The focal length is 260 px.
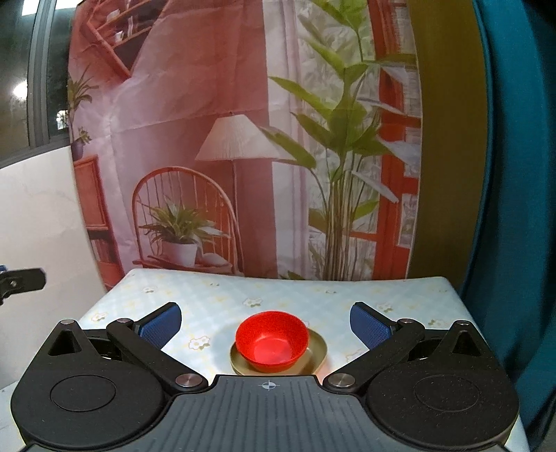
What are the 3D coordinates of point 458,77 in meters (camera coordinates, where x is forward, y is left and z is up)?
(0.449, -0.504, 0.441)

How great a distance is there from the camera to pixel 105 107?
72.7 centimetres

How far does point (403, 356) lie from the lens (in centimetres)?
6.6

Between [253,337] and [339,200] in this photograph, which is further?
[339,200]

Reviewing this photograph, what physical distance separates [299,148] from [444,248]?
1.687ft

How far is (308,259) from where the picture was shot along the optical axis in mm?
765

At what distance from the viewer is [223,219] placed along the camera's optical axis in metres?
0.781

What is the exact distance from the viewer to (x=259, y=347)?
1.486 ft

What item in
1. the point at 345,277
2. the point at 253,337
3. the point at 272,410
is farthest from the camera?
the point at 345,277

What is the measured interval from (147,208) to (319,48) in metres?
0.735

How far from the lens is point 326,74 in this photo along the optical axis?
1.779ft

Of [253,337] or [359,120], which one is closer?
[253,337]

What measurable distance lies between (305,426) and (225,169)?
722mm

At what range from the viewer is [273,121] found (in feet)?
2.050

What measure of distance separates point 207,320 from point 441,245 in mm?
674

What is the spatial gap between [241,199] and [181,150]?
237mm

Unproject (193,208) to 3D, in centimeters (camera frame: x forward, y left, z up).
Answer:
(79.3, 22.9, 11.1)

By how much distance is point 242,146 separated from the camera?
0.672 m

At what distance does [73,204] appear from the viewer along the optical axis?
1049mm

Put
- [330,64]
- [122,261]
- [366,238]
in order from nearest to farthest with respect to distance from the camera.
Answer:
[330,64], [366,238], [122,261]

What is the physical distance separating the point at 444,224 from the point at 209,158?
69.8 centimetres

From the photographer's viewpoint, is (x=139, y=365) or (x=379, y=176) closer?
(x=139, y=365)

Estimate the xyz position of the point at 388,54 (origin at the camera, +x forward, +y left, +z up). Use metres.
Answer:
(0.474, -0.299, 0.469)
